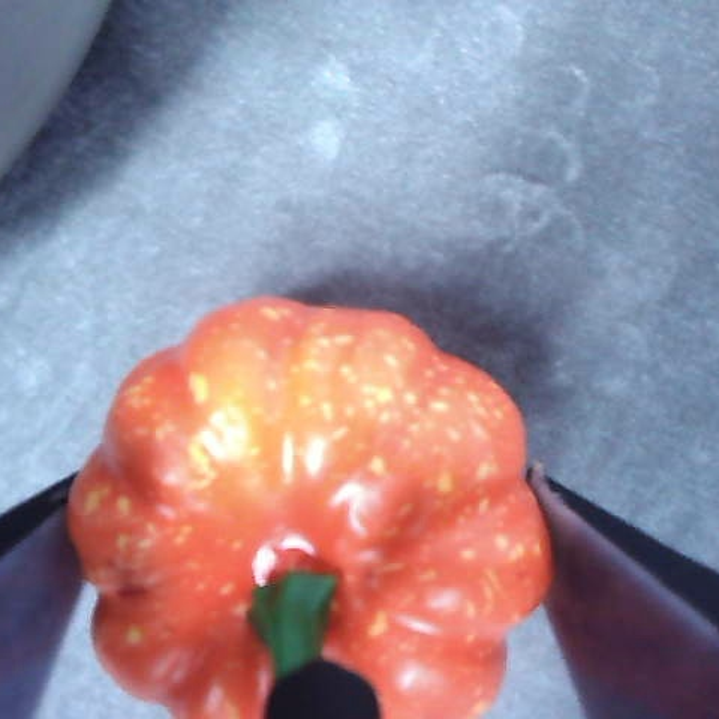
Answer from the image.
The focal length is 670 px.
depth from camera for the pumpkin at (307, 501)
(Unit: cm)
=> 9.9
